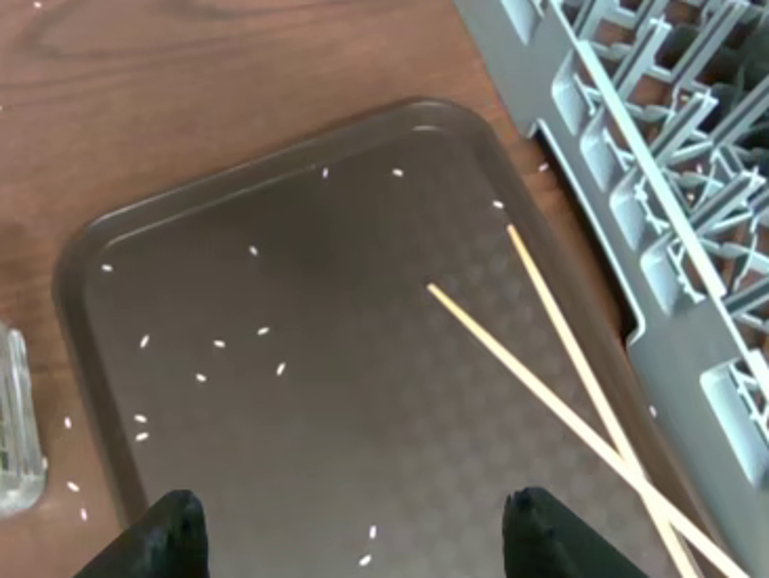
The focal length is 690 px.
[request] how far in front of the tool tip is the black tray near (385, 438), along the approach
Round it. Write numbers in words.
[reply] twenty-five centimetres
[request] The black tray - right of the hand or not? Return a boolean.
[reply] true
